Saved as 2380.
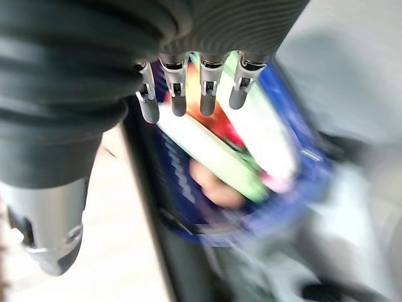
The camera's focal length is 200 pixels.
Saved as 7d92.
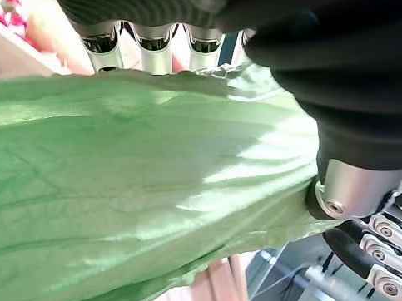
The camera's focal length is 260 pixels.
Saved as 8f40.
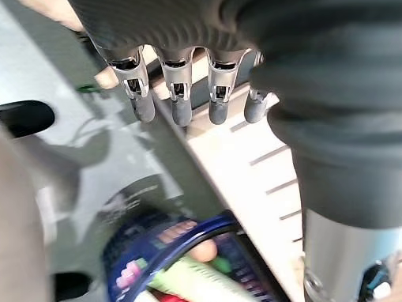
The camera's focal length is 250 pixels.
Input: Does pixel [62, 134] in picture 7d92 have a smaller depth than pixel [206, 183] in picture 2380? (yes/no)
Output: Yes.
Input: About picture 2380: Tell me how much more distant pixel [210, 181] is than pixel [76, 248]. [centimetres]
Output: About 41.6 centimeters.
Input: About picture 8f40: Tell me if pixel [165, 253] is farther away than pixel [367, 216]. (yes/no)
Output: Yes.
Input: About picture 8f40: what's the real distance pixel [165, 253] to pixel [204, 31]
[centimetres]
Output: About 34.2 centimeters.
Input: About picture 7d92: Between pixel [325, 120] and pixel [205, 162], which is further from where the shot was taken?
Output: Pixel [205, 162].
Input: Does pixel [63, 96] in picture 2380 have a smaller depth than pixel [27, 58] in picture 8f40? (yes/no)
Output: Yes.
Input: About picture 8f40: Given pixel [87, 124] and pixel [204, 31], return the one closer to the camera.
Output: Pixel [204, 31].
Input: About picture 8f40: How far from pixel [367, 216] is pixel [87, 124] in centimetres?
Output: About 65.4 centimeters.
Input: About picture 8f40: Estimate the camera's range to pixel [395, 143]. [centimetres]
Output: About 5.2 centimeters.
